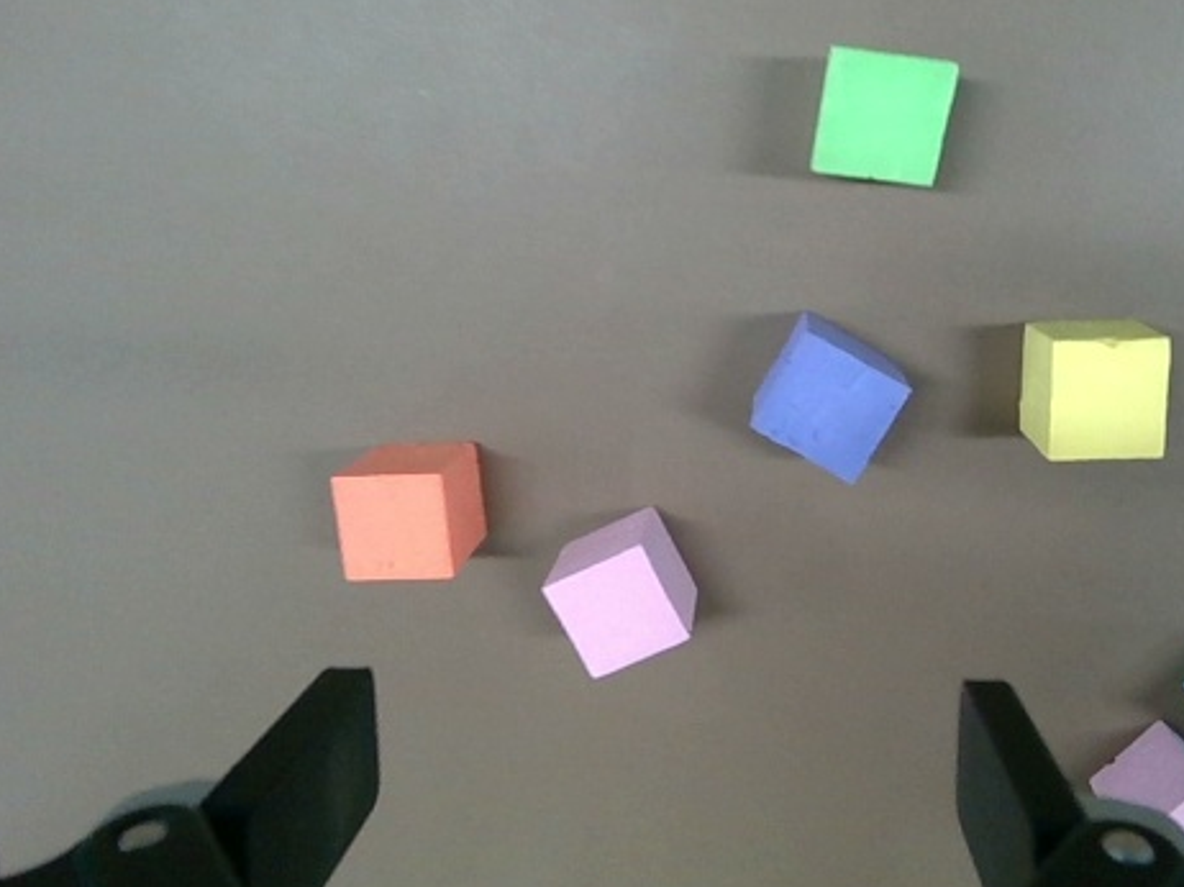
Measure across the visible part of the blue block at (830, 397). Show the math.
Physical size ≈ 6.6 cm
Edge pixels: (774, 366), (886, 429)
Apparent size = √((886 − 774)² + (429 − 366)²) = 129 px
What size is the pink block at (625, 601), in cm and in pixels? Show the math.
Physical size ≈ 7.5 cm
Edge pixels: (592, 535), (652, 654)
Apparent size = √((652 − 592)² + (654 − 535)²) = 133 px
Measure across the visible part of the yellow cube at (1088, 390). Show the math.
Physical size ≈ 7.4 cm
Edge pixels: (1021, 390), (1167, 390)
Apparent size = 1167 − 1021 = 146 px
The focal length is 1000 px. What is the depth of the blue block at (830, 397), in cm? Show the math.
Distance = focal length × physical size / apparent size = 1000 × 6.6 / 129 = 51.2 cm
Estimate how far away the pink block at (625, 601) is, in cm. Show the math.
Distance = focal length × physical size / apparent size = 1000 × 7.5 / 133 = 56.4 cm
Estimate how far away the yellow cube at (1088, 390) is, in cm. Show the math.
Distance = focal length × physical size / apparent size = 1000 × 7.4 / 146 = 50.7 cm
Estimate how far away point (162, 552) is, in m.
0.60
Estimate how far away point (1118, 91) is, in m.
0.53
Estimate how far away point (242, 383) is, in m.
0.58
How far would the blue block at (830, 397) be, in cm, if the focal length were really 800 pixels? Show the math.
Distance = focal length × physical size / apparent size = 800 × 6.6 / 129 = 40.9 cm
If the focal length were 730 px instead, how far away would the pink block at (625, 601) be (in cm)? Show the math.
Distance = focal length × physical size / apparent size = 730 × 7.5 / 133 = 41.2 cm
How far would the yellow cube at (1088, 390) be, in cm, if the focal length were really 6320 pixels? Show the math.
Distance = focal length × physical size / apparent size = 6320 × 7.4 / 146 = 320.3 cm
